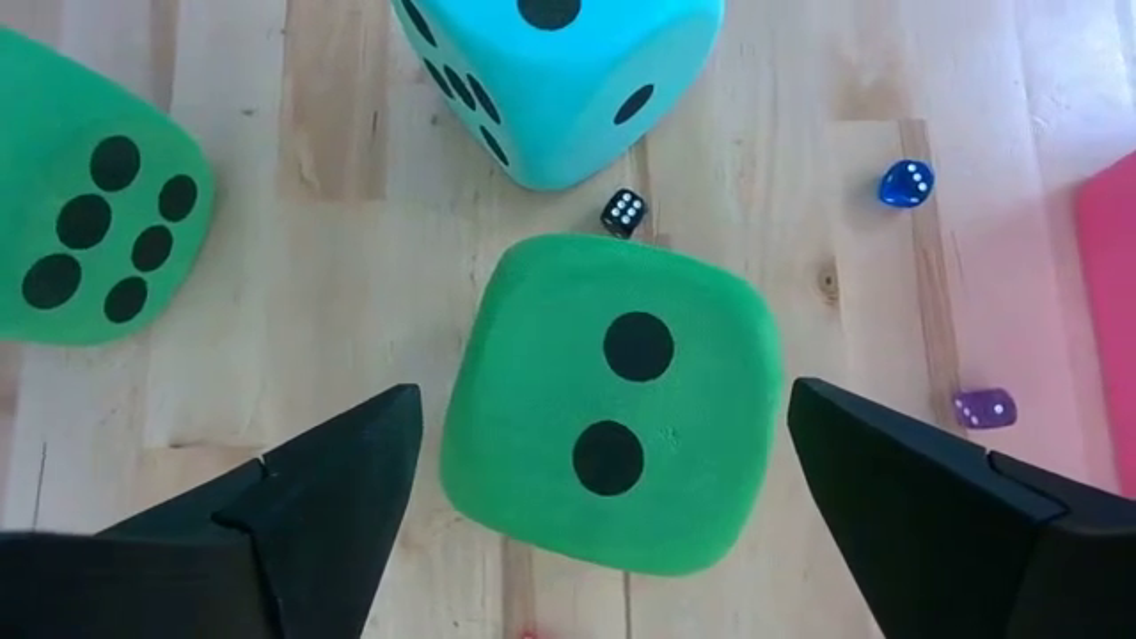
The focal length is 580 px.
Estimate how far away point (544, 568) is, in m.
0.20
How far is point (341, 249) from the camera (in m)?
0.22
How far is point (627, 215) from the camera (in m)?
0.21
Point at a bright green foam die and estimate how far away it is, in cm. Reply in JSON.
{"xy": [616, 398], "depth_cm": 13.7}
